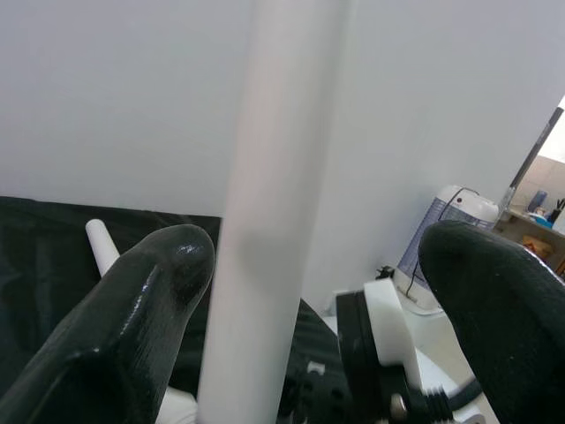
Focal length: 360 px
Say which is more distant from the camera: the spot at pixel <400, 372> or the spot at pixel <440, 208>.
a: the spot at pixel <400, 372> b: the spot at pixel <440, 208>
b
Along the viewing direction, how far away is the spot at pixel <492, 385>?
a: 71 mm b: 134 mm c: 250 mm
a
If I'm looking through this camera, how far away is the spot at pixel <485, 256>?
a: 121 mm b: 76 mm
b
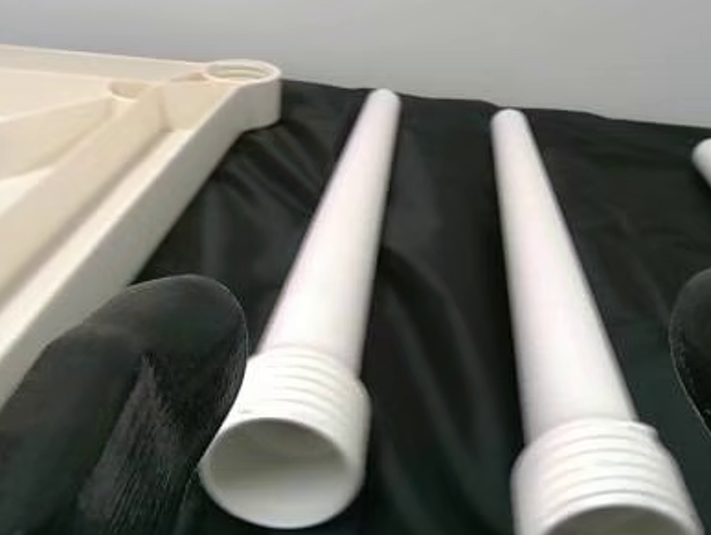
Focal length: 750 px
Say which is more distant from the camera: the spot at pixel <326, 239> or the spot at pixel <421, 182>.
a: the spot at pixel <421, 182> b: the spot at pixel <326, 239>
a
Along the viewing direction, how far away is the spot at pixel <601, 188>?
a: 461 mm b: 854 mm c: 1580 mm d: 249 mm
a
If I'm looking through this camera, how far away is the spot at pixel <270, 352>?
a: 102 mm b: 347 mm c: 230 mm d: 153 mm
c
